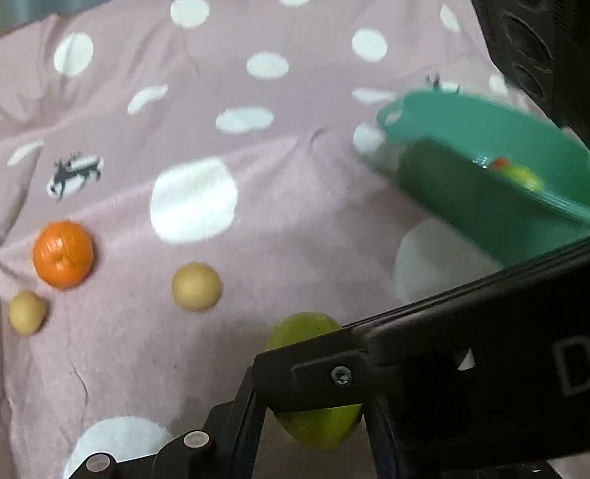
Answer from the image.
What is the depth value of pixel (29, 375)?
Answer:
Estimated at 13.7 cm.
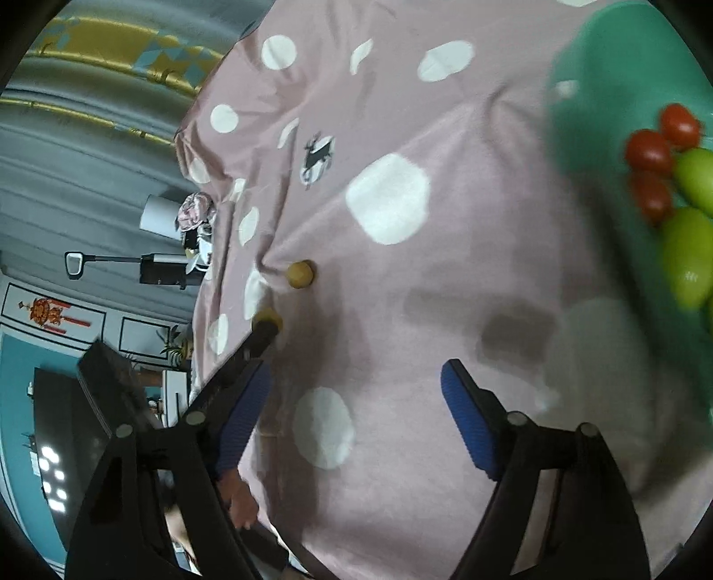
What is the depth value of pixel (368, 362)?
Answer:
Estimated at 19.2 cm.
